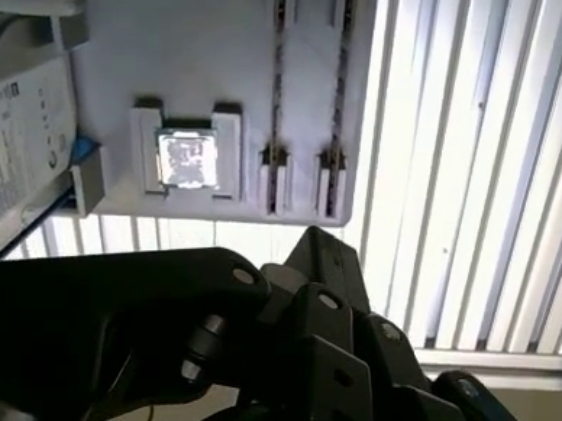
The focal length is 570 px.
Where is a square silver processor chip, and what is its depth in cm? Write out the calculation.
Pixel: (187, 154)
Edge pixels: (158, 159), (216, 159)
Size in pixels = 216 - 158 = 58 px
True size ≈ 3.5 cm
Depth = focal length × true size / size in pixels = 570 × 3.5 / 58 = 34.4 cm
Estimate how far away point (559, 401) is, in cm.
46.9
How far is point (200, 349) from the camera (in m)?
0.10
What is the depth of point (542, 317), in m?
0.43
